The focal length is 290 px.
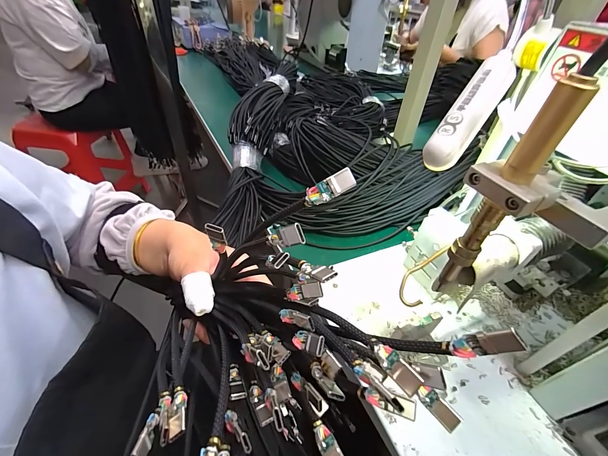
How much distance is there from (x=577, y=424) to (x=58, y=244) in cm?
45.5

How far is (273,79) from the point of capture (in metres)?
0.581

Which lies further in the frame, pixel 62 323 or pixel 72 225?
pixel 72 225

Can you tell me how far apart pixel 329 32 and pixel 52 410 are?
4.204 feet

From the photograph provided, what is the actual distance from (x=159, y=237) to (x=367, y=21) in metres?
1.090

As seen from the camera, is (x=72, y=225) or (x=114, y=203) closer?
(x=72, y=225)

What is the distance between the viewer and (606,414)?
232 millimetres

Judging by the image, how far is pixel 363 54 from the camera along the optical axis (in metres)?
1.063

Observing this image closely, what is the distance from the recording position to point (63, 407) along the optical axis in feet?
0.542

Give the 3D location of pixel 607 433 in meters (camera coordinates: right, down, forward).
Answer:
(0.243, 0.165, 0.229)

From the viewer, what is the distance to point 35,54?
102.0cm

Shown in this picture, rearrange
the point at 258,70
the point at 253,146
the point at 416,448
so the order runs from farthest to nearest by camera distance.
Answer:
1. the point at 258,70
2. the point at 253,146
3. the point at 416,448

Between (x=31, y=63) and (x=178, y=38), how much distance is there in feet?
1.809

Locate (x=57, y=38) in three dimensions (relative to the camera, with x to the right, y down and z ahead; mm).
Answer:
(-838, -646, 974)

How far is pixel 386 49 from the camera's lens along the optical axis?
113.7 cm

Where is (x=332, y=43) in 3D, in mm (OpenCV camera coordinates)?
(110, -709, 1101)

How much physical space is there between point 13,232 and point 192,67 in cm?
134.0

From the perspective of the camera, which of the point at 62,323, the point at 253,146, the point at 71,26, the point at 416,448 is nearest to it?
the point at 62,323

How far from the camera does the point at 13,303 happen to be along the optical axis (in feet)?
0.562

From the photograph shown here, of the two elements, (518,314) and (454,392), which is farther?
(518,314)

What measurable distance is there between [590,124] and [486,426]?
297 mm

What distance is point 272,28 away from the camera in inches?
86.59

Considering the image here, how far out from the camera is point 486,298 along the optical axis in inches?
14.08
